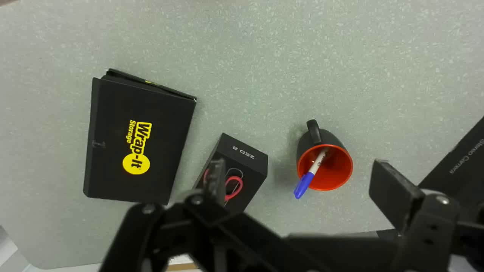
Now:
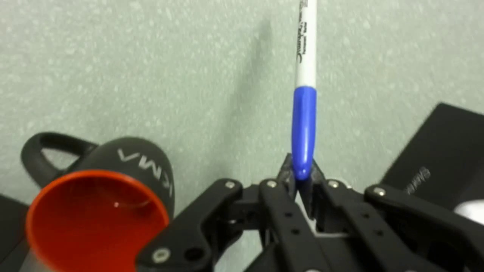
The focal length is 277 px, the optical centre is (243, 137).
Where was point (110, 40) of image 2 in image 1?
[311, 75]
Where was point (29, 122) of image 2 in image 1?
[268, 113]
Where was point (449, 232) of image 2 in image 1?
on the gripper
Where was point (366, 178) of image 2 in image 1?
[445, 145]
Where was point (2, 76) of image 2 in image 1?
[262, 93]
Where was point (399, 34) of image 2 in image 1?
[471, 64]
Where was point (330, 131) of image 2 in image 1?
[424, 117]
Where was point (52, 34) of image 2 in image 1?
[286, 74]
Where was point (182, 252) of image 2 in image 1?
on the gripper
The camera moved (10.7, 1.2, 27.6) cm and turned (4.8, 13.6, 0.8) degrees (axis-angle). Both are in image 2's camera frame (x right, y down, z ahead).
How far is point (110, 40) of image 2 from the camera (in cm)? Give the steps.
Same point in image 1: (311, 75)
Lens distortion: small
With the camera's turn undone = (311, 75) rotated by (-4.8, -13.6, -0.8) degrees = (243, 100)
Parallax in x = 243 − 110 = 133 px
Pixels from centre = 243 − 243 = 0 px
Depth = (focal length × move right − pixels from centre × move ahead) ÷ parallax = (277 × 10.7 − 0 × 27.6) ÷ 133 = (2963.9 − 0) ÷ 133 = 2963.9 ÷ 133 = 22.3 cm
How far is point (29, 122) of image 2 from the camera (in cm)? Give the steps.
Same point in image 1: (268, 113)
Lens distortion: small
With the camera's turn undone = (268, 113) rotated by (-4.8, -13.6, -0.8) degrees = (202, 136)
Parallax in x = 202 − 29 = 173 px
Pixels from centre = 202 − 243 = -41 px
Depth = (focal length × move right − pixels from centre × move ahead) ÷ parallax = (277 × 10.7 − (-41) × 27.6) ÷ 173 = (2963.9 − (-1131.6)) ÷ 173 = 4095.5 ÷ 173 = 23.7 cm
